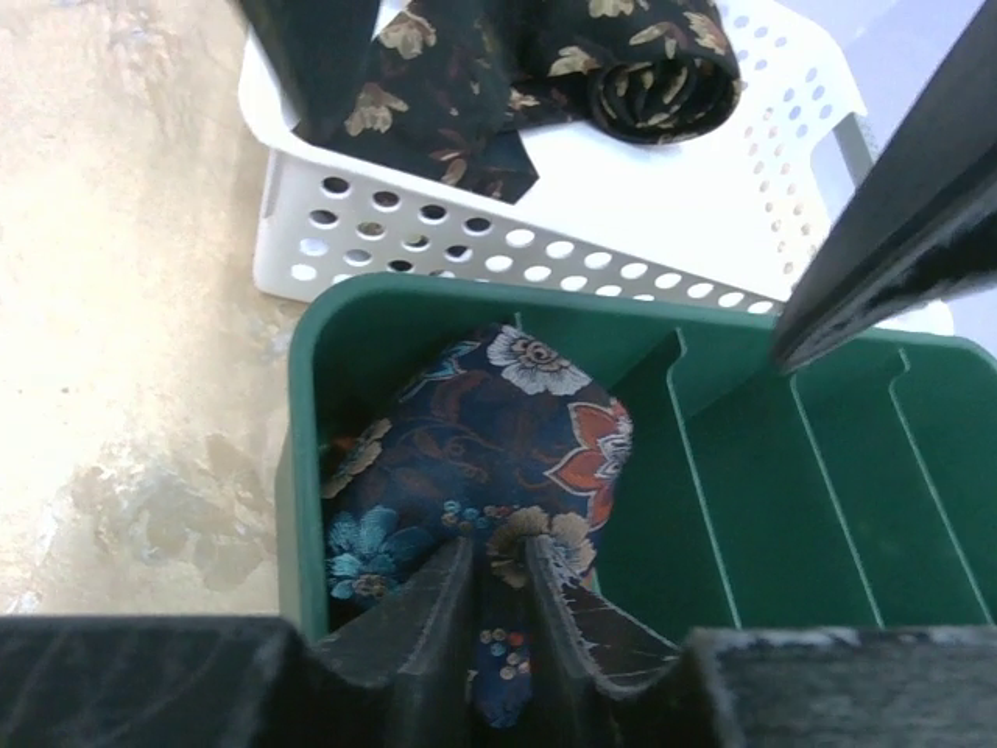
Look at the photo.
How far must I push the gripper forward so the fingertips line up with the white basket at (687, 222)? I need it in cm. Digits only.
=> 25.5
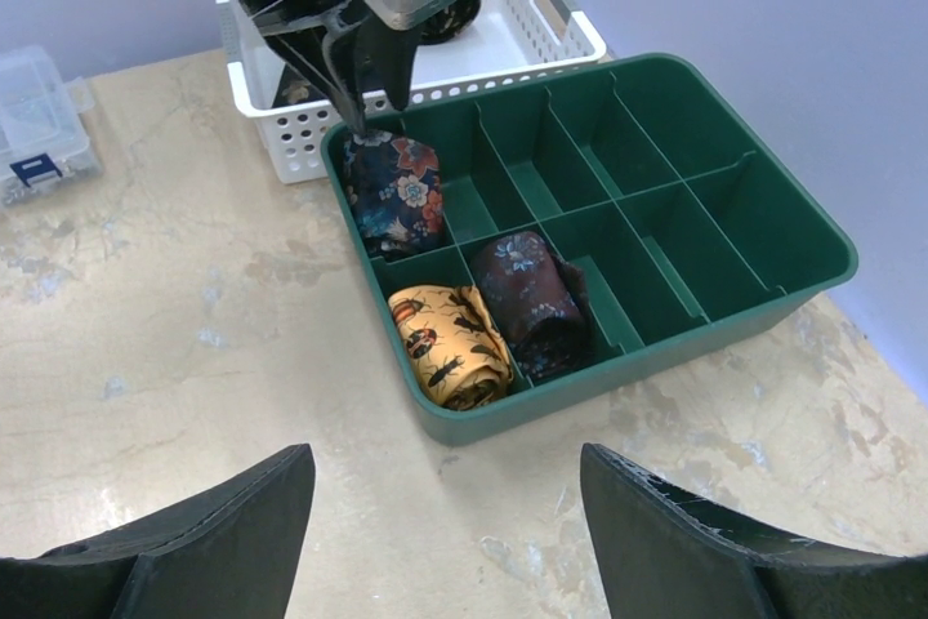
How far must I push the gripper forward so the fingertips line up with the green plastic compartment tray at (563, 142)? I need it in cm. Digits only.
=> 33.6
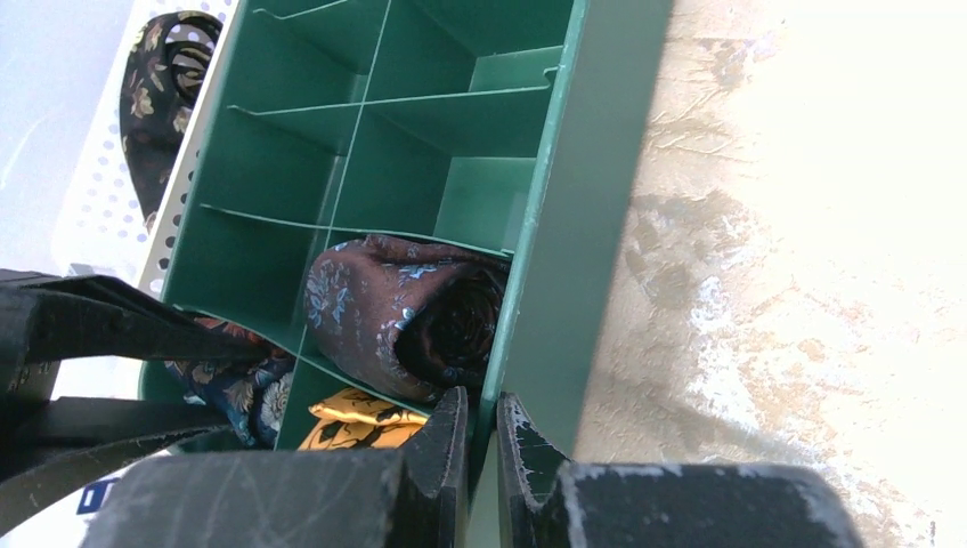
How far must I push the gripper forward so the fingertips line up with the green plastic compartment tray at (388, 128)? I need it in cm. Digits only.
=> 14.1
